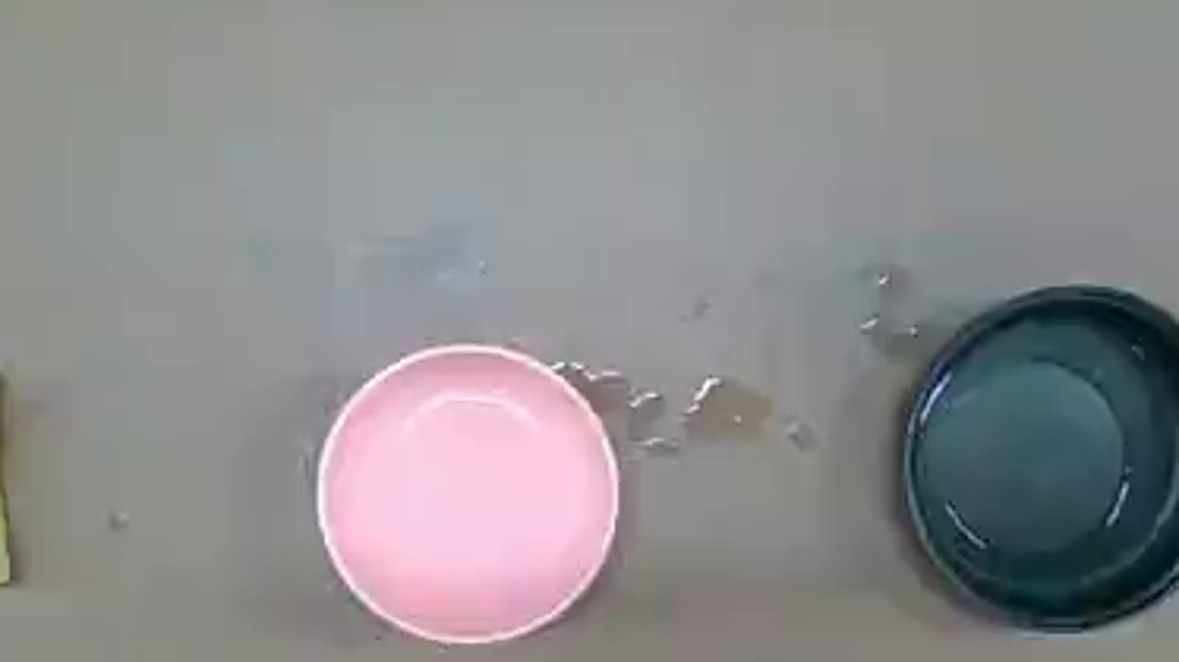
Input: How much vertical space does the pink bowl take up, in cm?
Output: Its top is 3 cm up.
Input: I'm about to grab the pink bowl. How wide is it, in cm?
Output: 14 cm wide.
